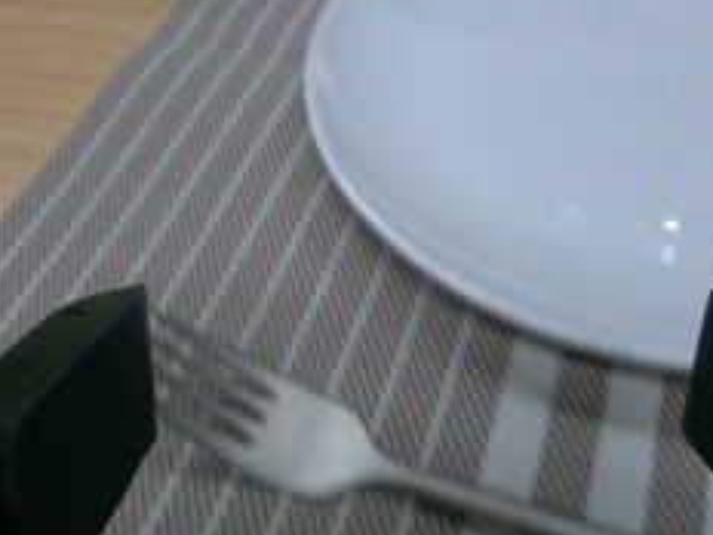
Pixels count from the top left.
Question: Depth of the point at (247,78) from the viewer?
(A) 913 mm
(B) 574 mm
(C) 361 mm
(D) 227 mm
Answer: (D)

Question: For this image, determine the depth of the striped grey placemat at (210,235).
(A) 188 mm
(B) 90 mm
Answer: (A)

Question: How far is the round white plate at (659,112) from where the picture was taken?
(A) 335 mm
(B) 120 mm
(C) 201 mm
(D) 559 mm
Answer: (C)

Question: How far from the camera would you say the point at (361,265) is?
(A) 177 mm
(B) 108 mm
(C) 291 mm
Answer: (A)

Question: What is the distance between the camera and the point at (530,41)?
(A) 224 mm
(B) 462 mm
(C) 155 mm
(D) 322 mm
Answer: (A)

